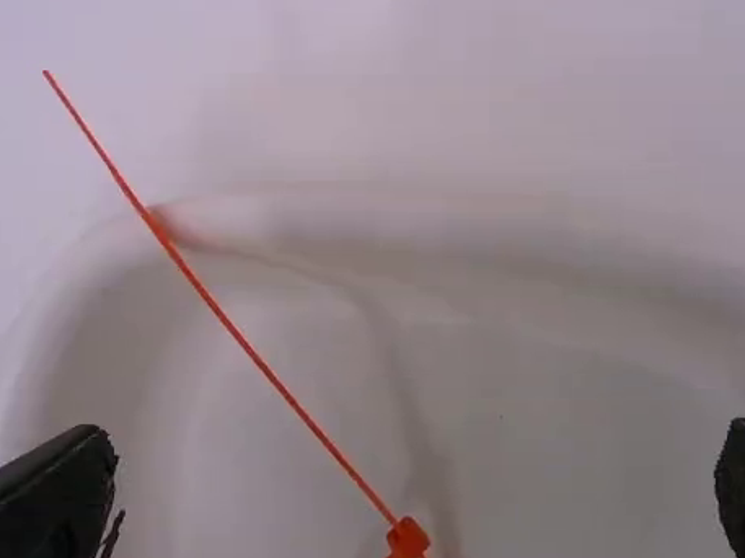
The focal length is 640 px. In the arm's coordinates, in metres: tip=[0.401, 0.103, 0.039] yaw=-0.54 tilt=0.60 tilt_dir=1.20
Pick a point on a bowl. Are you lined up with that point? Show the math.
Bowl: pixel (626, 315)
Going straight down, the gripper lands at: (453, 398)
Gap right in the picture ≈ 0.043 m
Gap up in the picture ≈ 0.020 m
Picture right, in the arm's axes = (cos(yaw), sin(yaw)) = (cos(-0.54), sin(-0.54)) = (0.858, -0.514)
Picture up, in the arm's axes = (-sin(yaw), cos(yaw)) = (0.514, 0.858)
Move = gap right × picture right + gap up × picture up = 0.043 × (0.858, -0.514) + 0.020 × (0.514, 0.858) = (0.047, -0.005) m
Target = tip + move = (0.401, 0.103) + (0.047, -0.005) = (0.448, 0.098) m
Length of the move = √(0.047² + (-0.005)²) = 0.047 m
Lined up (within 0.02 m)? 0.047 ≥ 0.02, so no
